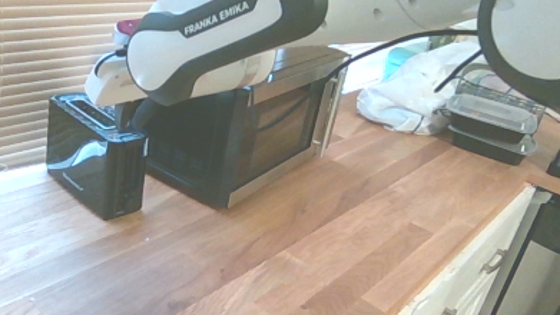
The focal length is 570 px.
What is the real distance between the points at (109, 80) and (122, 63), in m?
0.028
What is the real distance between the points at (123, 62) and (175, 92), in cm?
16.9
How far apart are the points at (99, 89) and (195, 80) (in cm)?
20.0
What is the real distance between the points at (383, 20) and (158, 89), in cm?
23.9
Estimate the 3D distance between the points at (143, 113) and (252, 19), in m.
0.411
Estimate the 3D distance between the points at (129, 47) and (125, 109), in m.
0.225
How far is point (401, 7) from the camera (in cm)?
44.8
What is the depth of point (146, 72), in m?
0.593
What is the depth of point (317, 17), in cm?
47.3
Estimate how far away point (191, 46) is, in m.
0.554
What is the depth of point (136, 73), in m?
0.605
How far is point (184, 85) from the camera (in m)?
0.582
